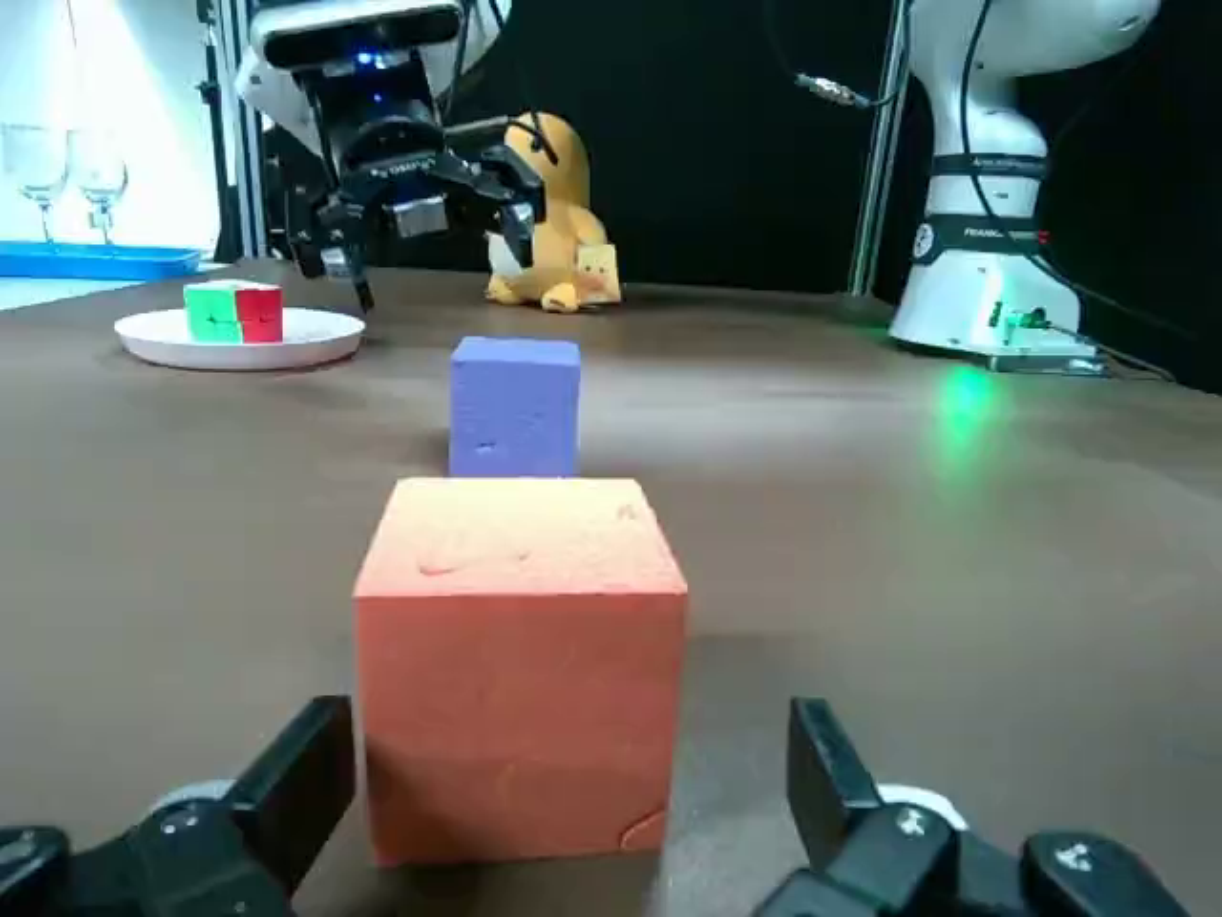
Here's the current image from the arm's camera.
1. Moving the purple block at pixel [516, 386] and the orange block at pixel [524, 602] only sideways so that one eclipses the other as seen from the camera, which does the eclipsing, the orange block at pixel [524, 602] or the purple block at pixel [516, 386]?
the orange block
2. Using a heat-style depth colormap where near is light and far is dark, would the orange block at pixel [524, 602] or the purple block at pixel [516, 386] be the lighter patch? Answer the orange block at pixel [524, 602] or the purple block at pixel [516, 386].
the orange block
